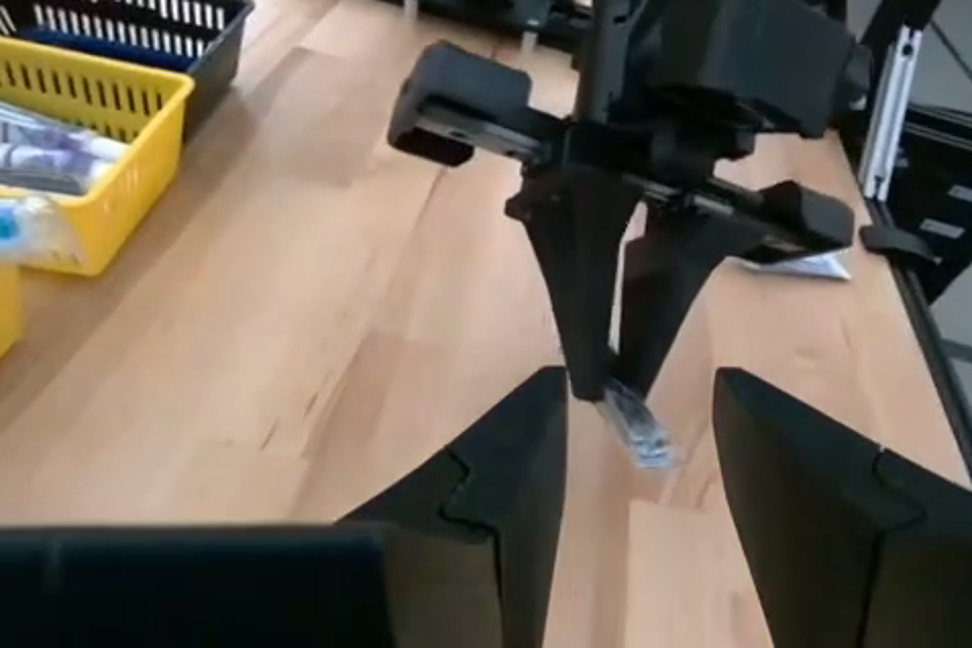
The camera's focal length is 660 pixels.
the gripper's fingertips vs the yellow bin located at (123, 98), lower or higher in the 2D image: lower
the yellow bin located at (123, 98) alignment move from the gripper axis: left 25.6 centimetres; up 3.1 centimetres
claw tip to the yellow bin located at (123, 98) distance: 36.7 centimetres
